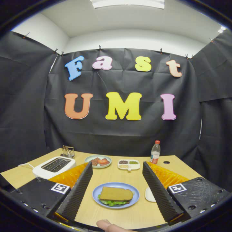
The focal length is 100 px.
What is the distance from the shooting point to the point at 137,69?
105.1 centimetres

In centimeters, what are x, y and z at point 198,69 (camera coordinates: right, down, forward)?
(100.6, -67.2, 83.5)

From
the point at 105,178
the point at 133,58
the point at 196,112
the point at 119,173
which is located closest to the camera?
the point at 105,178

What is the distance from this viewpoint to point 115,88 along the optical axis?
1.056 meters

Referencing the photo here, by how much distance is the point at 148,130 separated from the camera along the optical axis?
3.238ft

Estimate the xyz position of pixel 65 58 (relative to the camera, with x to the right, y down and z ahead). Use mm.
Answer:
(-720, -918, 1083)

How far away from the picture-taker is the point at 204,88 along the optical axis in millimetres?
803

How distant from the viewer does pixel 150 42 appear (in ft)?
3.479

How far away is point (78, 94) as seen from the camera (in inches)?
42.22

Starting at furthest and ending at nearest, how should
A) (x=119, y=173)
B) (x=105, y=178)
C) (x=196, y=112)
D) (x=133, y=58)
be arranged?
(x=133, y=58), (x=196, y=112), (x=119, y=173), (x=105, y=178)

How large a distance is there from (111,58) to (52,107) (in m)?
0.963

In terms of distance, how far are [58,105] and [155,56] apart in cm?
137.7

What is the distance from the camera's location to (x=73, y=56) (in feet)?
3.557

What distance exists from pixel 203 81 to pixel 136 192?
132.8 centimetres

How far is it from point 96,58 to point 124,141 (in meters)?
1.161

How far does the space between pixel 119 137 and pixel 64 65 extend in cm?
125.8

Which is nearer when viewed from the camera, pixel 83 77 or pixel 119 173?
pixel 119 173

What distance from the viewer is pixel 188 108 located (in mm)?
930

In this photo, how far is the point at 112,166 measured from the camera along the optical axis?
65.7 centimetres

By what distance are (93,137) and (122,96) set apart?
0.562 meters

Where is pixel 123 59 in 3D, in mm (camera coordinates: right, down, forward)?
(80, -771, 1066)

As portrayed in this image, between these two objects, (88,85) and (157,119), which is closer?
(157,119)
